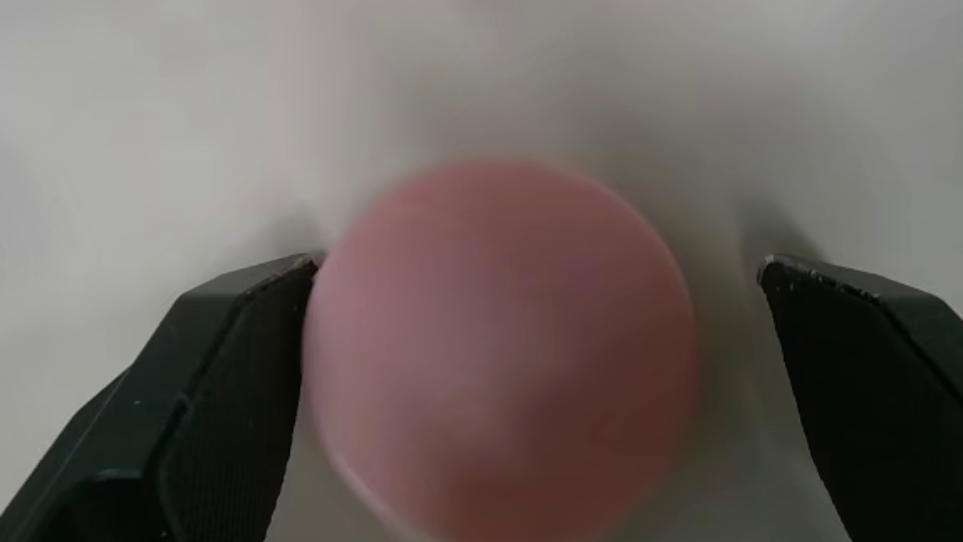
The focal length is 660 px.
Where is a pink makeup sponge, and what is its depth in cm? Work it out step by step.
Position in the image: (502, 370)
Edge pixels: (304, 357), (695, 357)
Apparent size = 695 - 304 = 391 px
Actual size: about 5.0 cm
Depth = focal length * actual size / apparent size = 660 * 5.0 / 391 = 8.4 cm
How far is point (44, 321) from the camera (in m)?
0.096
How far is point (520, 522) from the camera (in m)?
0.078
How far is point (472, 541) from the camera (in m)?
0.077
